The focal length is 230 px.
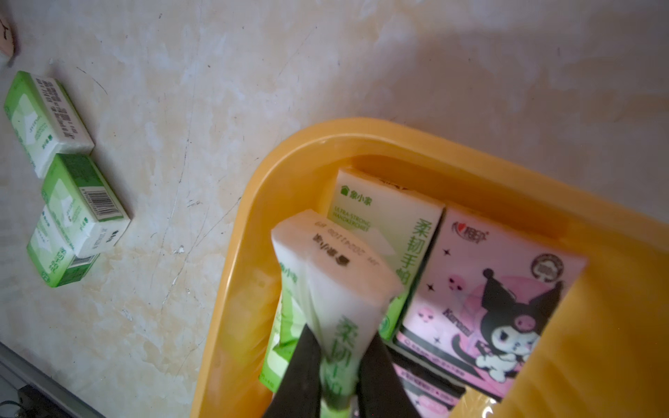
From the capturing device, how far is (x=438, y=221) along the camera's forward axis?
92 mm

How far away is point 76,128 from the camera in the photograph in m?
0.217

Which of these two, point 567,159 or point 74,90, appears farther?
point 74,90

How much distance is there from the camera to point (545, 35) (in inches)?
4.21

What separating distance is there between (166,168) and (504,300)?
243 mm

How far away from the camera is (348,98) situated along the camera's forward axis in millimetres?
140

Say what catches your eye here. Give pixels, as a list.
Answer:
- yellow storage box [290, 163]

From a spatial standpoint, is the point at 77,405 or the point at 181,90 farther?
the point at 77,405

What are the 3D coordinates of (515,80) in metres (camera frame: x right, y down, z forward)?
(0.088, -0.057, 0.113)

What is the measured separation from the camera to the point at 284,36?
0.149 m

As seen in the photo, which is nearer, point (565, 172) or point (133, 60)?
point (565, 172)

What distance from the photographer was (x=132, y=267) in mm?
235

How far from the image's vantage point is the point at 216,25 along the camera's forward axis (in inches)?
6.51

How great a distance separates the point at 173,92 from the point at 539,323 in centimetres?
26.0

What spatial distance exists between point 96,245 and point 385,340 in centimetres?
27.0

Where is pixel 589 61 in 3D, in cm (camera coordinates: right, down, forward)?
(11.3, -6.0, 10.3)

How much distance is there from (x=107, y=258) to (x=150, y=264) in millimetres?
68

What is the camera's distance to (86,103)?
22.4 cm
